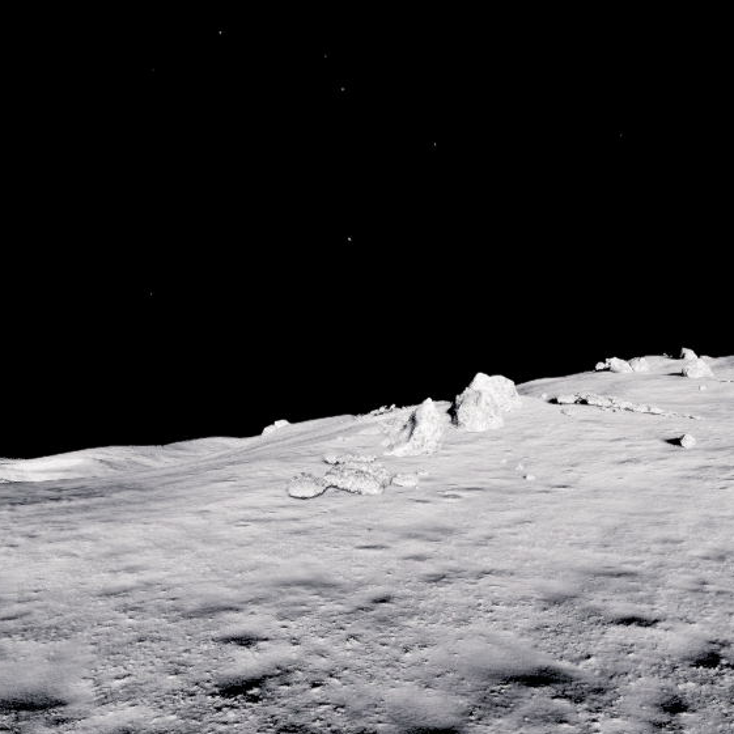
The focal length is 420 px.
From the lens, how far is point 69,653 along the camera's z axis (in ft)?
19.4

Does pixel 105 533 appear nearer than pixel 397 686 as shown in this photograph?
No

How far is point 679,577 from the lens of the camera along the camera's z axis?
7.79m

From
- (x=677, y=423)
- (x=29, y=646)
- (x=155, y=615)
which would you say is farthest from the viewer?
(x=677, y=423)

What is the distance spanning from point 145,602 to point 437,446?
44.7ft

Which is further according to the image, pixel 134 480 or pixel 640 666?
pixel 134 480

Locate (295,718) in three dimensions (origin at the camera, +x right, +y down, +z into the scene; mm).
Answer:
(-743, 3710, 4584)

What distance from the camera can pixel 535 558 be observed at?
908cm

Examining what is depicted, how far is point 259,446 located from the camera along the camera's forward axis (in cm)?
6631

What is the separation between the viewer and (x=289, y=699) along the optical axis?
4.92 m

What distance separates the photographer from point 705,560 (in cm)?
839

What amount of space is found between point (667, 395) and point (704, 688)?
43181 millimetres

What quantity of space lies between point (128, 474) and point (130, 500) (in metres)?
14.8

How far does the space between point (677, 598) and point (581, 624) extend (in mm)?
2098

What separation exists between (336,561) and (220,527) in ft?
13.1

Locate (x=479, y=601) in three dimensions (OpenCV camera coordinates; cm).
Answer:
(194, 402, 723)

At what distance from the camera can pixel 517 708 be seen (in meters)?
4.61

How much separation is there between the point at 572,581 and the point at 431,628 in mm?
3302

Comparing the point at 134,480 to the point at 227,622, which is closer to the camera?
the point at 227,622

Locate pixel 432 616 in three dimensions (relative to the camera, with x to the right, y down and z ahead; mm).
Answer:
(1056, 3975, 6752)

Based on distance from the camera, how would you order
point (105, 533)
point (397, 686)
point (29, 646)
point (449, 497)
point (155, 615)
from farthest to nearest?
1. point (449, 497)
2. point (105, 533)
3. point (155, 615)
4. point (29, 646)
5. point (397, 686)

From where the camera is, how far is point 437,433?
18938 millimetres

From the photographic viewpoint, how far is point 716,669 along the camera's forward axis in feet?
16.9
